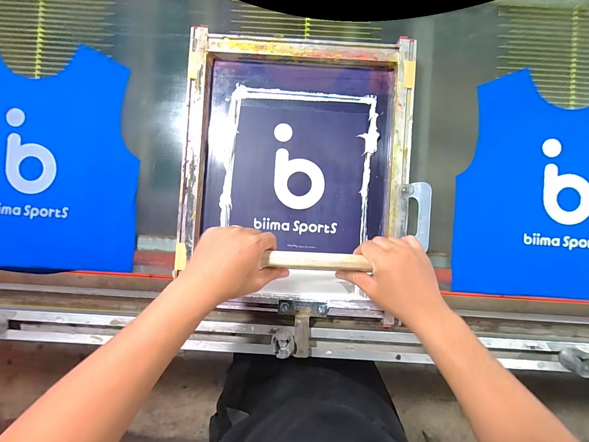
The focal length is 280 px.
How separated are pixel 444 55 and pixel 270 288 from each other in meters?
0.539

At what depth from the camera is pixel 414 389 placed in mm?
635

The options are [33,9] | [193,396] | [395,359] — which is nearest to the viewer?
[395,359]

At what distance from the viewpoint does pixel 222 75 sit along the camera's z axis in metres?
0.521

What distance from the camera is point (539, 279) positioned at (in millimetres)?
523

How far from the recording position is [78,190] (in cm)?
54.5

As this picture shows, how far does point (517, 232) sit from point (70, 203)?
2.767 feet

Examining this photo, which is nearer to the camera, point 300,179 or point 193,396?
point 300,179

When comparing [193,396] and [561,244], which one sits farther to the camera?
[193,396]

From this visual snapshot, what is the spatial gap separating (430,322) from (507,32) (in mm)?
555

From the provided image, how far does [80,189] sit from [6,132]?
0.154 m

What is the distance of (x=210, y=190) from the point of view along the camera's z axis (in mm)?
513

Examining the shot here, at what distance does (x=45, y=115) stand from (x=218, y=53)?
0.354 meters

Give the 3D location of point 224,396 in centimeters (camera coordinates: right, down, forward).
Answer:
(-12.7, 31.8, 50.8)

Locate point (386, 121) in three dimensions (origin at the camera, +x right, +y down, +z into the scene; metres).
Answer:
(0.168, -0.182, 0.512)

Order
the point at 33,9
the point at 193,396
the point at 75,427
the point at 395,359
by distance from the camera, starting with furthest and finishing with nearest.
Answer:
the point at 193,396, the point at 33,9, the point at 395,359, the point at 75,427

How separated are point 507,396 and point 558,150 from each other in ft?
1.548

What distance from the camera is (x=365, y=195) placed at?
511mm

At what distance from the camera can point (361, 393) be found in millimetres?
511

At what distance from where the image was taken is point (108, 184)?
1.919ft

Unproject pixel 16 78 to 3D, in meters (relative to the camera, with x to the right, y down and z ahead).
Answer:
(-0.521, -0.267, 0.525)

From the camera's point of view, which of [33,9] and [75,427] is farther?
[33,9]

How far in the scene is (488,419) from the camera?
0.896 feet
